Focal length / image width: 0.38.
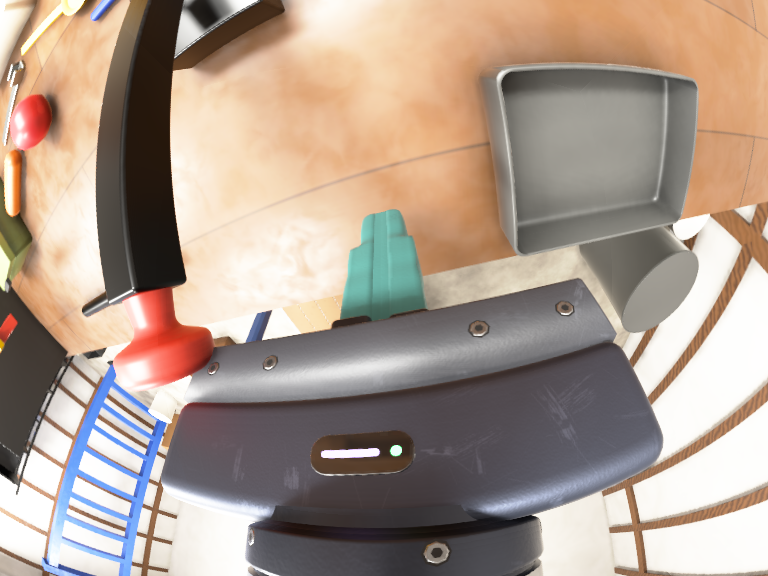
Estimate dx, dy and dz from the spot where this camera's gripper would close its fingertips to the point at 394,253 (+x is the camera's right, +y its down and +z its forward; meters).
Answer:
(0.003, 0.018, -0.039)

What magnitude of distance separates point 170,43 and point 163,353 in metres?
0.119

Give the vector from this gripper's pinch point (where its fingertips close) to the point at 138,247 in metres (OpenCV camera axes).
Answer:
(-0.069, 0.020, -0.090)

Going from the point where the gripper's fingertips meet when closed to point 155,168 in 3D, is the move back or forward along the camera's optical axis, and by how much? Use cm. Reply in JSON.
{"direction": "back", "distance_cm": 8.3}

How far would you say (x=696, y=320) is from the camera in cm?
90.7

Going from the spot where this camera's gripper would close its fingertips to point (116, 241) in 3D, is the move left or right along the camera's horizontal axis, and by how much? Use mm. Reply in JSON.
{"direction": "left", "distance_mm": 76}

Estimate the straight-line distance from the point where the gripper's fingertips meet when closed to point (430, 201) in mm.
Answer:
77

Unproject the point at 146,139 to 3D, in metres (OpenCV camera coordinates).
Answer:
(-0.075, -0.047, 0.062)

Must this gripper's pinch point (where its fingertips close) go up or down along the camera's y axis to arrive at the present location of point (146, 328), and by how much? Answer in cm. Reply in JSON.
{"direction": "down", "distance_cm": 4.3}

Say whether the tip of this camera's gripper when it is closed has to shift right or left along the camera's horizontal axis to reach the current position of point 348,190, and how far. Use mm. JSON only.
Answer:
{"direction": "left", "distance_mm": 27}

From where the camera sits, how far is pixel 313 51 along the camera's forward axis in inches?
5.38

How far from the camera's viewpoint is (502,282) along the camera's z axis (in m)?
1.337

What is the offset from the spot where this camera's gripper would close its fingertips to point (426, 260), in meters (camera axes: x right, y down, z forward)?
(0.036, 0.008, 0.098)

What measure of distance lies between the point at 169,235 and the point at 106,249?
0.022 meters

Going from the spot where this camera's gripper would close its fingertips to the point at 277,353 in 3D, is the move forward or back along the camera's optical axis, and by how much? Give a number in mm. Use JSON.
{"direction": "back", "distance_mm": 80}

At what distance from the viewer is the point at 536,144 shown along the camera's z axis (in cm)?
17.1

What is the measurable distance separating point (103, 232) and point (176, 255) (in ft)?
0.089

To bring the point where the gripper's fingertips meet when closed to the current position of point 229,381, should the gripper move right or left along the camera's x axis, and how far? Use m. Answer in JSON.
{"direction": "left", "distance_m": 0.041}

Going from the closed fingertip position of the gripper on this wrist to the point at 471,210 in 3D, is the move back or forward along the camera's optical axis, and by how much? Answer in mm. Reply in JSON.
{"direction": "forward", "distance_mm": 64}

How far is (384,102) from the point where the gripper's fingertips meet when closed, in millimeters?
89
